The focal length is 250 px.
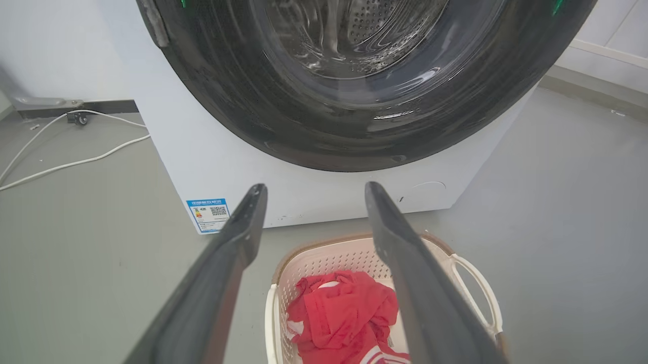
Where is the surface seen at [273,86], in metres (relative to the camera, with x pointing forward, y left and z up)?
(0.315, 0.062, 0.112)

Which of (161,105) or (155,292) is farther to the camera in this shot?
(155,292)

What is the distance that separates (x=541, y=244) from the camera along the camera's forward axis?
23.65 inches

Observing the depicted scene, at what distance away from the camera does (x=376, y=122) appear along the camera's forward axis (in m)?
0.377

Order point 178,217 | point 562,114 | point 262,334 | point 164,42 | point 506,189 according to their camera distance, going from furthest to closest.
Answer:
1. point 562,114
2. point 506,189
3. point 178,217
4. point 262,334
5. point 164,42

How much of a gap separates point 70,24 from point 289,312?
3.463 ft

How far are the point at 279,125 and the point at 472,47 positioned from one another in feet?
0.930

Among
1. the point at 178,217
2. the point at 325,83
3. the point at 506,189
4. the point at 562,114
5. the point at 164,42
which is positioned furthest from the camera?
the point at 562,114

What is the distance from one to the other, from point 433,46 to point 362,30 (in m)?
0.107

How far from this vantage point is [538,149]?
2.904 ft

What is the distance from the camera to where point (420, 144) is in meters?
0.401

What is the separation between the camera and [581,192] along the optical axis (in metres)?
0.744

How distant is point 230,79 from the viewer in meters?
0.286

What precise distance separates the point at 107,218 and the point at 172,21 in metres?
0.592

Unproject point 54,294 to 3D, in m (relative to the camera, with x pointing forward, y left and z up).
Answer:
(0.461, 0.533, -0.240)

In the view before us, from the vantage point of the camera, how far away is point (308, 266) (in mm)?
429

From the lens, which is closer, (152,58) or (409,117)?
(152,58)

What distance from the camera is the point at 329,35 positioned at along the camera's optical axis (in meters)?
0.342

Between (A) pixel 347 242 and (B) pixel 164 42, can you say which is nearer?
(B) pixel 164 42

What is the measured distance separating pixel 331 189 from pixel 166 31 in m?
0.365

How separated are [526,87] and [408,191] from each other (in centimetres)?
28.7

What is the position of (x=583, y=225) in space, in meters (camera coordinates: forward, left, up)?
(0.653, -0.724, -0.141)

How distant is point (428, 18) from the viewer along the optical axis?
0.343 m
